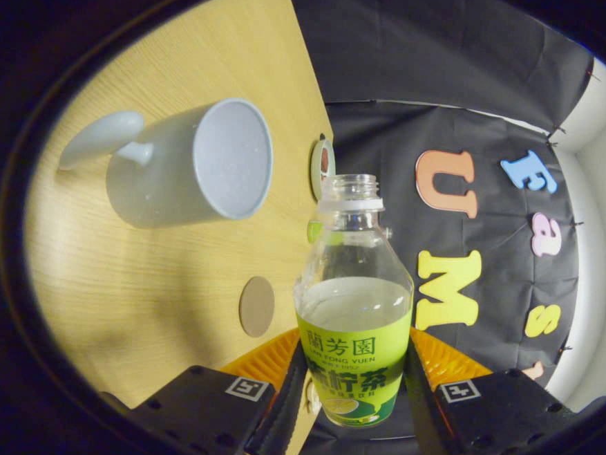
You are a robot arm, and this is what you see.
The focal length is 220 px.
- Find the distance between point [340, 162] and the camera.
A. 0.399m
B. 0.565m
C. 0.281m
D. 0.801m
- D. 0.801m
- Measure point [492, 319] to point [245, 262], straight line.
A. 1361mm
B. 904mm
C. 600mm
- B. 904mm
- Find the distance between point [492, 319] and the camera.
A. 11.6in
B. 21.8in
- B. 21.8in
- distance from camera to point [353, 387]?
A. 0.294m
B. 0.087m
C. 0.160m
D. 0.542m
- B. 0.087m
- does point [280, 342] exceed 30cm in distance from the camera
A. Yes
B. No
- B. No
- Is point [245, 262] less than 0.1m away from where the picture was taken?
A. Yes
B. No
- B. No
